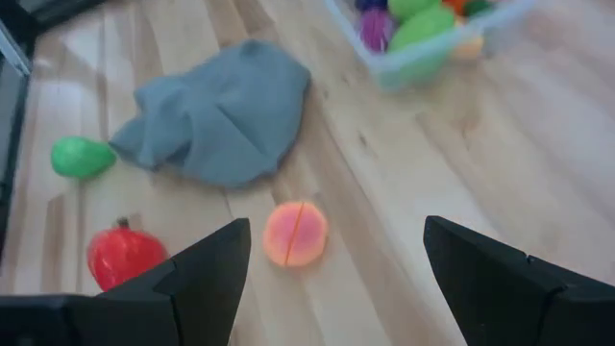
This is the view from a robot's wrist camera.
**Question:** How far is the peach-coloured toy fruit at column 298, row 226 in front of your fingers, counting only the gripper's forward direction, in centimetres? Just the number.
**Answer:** 11.1

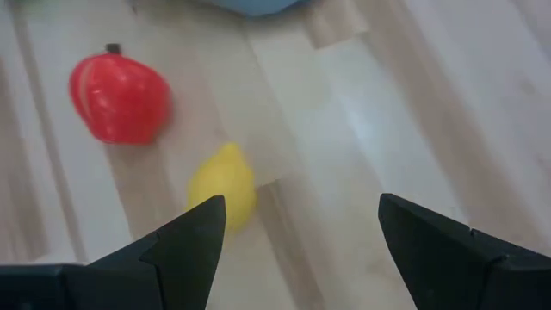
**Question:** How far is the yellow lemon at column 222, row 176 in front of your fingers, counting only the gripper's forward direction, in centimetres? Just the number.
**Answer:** 5.6

